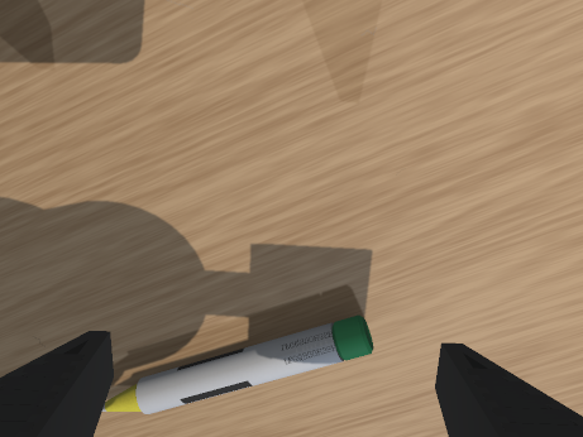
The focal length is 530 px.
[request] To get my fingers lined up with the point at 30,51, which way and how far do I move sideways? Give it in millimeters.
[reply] 71 mm left
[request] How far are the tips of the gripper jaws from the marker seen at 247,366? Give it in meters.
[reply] 0.058 m
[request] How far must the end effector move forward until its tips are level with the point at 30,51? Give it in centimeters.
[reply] 5.4 cm
